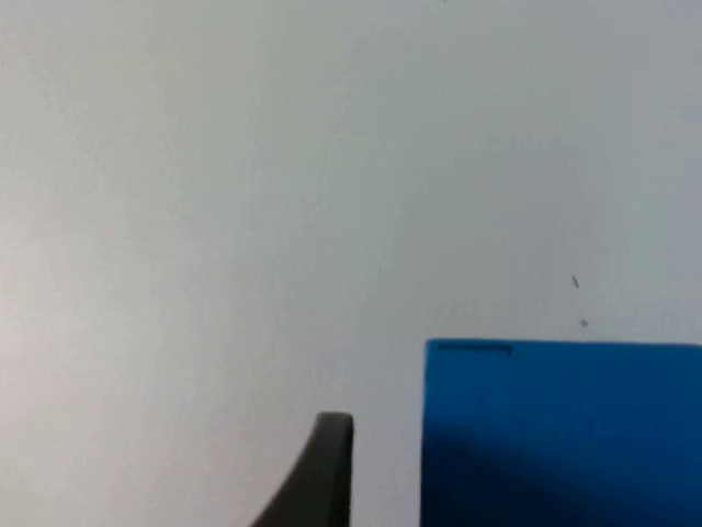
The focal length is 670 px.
Question: Find the blue cube. Give the pixel, then the depth in centimeters.
Answer: (559,434), 11.8 centimetres

Question: Is the spot at (595,326) at less than 8.2 centimetres from the camera?
Answer: No

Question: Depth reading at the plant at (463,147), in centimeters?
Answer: I can't tell, because I don't see any plant.

